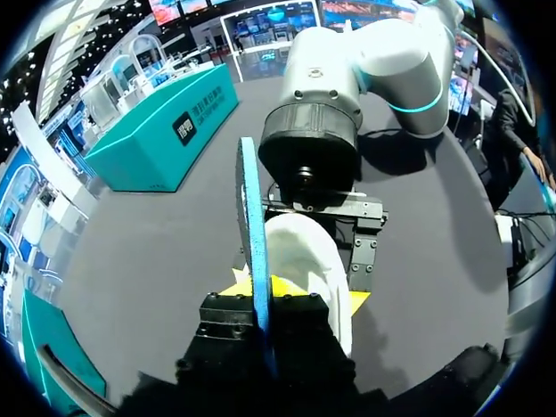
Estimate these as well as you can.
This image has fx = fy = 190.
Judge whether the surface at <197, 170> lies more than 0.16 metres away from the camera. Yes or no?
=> Yes
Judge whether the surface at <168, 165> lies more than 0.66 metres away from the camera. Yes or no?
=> No
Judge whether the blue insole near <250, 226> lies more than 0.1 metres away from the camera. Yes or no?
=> No
